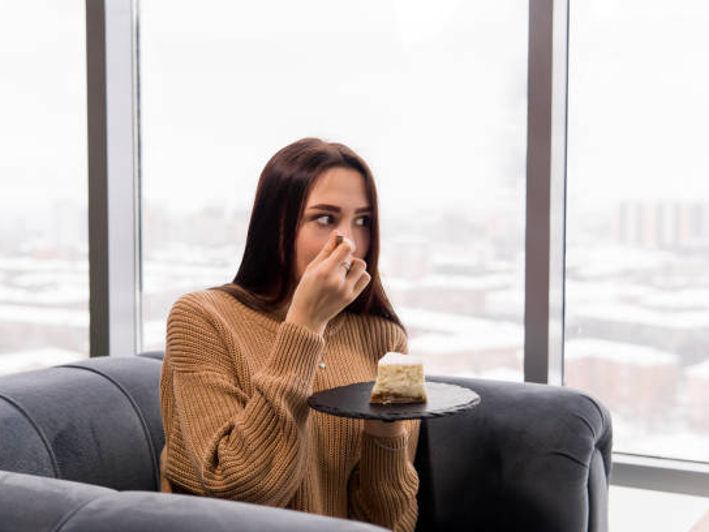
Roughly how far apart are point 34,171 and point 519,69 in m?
1.67

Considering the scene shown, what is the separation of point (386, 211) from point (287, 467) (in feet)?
3.55

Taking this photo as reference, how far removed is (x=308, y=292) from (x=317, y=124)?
113 centimetres

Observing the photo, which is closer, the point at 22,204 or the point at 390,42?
the point at 390,42

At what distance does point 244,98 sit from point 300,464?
1.42 metres

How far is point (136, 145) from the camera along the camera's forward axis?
8.24ft

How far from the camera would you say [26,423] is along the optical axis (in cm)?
144

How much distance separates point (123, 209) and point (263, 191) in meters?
1.07

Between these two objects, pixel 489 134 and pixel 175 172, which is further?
pixel 175 172

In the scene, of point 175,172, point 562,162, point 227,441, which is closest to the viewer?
point 227,441

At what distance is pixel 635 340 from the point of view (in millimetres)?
1999

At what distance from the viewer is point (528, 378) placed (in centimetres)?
201

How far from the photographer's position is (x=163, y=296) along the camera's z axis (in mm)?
2557

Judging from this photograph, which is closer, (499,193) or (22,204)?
(499,193)

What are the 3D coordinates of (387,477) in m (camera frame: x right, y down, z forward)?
(0.06, 0.39, 1.47)

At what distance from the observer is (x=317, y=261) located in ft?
4.41

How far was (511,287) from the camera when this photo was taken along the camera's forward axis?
2105mm

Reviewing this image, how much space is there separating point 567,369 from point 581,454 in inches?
21.7

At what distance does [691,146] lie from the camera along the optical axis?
1914 mm

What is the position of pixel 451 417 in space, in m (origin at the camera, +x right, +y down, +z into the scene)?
(0.21, 0.33, 1.72)

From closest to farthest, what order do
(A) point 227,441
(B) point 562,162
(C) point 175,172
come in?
(A) point 227,441 → (B) point 562,162 → (C) point 175,172

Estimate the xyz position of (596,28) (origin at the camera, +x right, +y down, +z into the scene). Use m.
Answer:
(0.61, -0.60, 2.00)

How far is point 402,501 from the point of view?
1491mm
